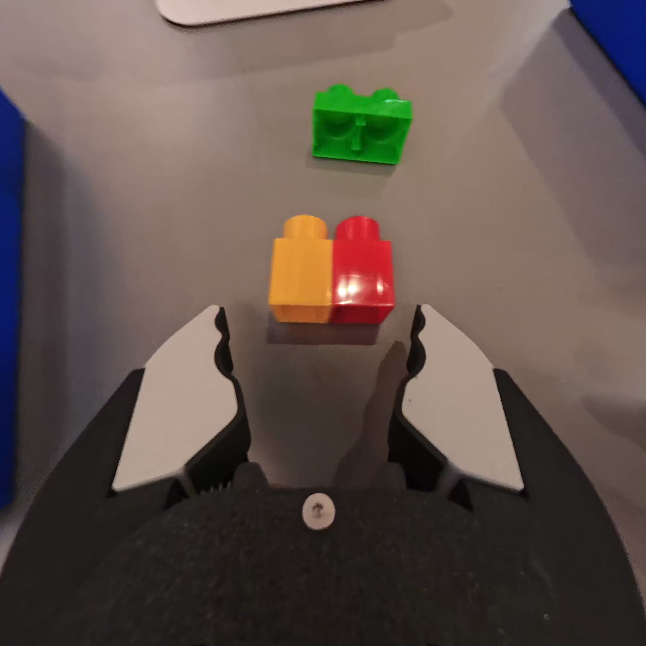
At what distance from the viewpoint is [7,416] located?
13.8 centimetres

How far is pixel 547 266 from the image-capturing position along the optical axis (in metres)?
0.178

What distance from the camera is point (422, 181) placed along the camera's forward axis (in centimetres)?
19.6

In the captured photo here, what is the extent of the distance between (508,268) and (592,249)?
0.202 feet

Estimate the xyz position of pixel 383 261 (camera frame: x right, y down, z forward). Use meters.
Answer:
(0.031, -0.032, 0.142)

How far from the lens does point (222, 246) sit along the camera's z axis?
0.583 feet

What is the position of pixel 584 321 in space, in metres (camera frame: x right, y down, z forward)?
(0.162, -0.001, 0.168)

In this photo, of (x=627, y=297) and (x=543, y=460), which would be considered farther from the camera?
(x=627, y=297)

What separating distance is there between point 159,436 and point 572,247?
0.823ft

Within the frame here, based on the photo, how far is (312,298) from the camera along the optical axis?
13.5 cm

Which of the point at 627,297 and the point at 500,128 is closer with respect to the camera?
the point at 627,297

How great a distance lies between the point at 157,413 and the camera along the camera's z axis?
7.1 centimetres

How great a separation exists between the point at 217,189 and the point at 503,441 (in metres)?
0.211

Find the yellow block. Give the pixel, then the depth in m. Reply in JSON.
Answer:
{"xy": [299, 276], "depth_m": 0.138}

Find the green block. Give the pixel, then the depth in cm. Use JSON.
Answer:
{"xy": [361, 127], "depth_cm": 17.7}

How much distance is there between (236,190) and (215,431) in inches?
6.93

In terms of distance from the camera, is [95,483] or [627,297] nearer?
[95,483]

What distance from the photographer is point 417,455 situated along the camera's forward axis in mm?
68

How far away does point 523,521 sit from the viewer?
0.051m
